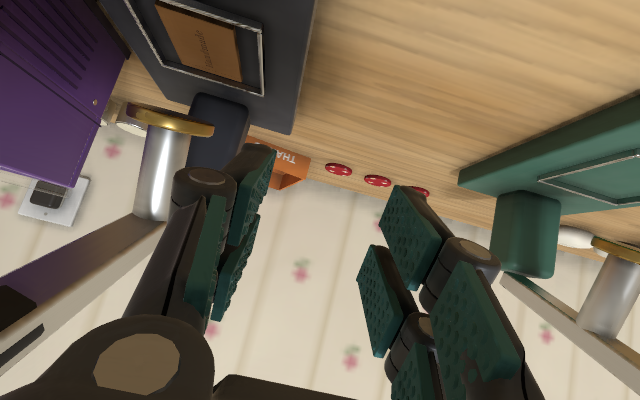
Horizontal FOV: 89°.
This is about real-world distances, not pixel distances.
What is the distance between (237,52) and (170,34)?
0.043 metres

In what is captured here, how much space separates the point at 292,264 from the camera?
0.587 m

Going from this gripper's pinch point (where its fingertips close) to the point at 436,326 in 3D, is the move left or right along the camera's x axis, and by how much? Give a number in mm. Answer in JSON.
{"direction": "right", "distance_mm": 31}

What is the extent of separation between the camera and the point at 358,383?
573 millimetres

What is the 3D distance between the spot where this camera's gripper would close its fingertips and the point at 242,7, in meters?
0.131

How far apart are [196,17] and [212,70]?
0.179 ft

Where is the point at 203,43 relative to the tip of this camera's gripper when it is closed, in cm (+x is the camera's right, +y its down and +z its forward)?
(-7.4, -11.4, 7.8)

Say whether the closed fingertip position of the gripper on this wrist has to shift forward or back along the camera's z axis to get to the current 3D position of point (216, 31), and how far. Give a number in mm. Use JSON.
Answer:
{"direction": "forward", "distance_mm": 63}

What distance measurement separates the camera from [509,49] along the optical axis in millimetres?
181

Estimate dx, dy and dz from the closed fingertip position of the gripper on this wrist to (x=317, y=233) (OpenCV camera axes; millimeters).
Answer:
(-5, 47, 474)

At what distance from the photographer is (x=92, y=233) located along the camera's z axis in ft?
0.523

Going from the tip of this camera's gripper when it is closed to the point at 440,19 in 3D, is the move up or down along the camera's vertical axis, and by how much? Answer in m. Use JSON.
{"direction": "up", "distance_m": 0.111}

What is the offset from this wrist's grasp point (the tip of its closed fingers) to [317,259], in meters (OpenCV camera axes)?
(-0.004, 0.094, 0.467)

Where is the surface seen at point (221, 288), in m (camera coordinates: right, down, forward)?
(-0.031, 0.028, 0.103)

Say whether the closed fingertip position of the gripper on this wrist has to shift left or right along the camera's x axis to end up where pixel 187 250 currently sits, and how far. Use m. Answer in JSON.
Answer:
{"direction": "left", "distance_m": 0.023}

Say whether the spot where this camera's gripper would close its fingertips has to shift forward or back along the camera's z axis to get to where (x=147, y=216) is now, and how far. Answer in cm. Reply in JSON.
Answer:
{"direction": "forward", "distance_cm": 6.6}

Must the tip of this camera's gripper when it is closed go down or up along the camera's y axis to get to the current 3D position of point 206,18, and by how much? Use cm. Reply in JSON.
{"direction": "up", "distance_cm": 11.8}

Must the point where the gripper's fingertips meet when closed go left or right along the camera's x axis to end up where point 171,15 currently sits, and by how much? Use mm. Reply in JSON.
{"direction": "left", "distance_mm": 85}

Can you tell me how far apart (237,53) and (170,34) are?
4.3 centimetres

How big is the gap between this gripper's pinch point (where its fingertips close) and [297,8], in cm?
11.7
